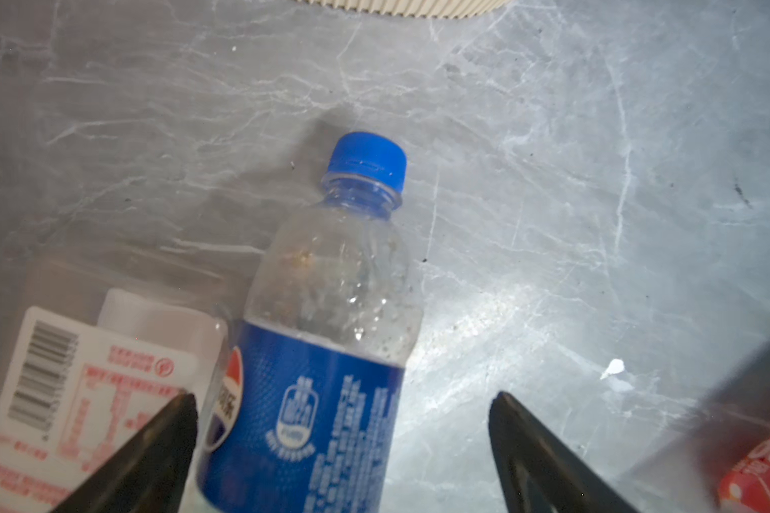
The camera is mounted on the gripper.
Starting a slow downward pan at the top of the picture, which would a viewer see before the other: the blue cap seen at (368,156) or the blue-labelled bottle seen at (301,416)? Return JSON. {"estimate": "the blue cap"}
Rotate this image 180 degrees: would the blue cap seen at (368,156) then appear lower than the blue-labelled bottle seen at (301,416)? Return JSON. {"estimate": "yes"}
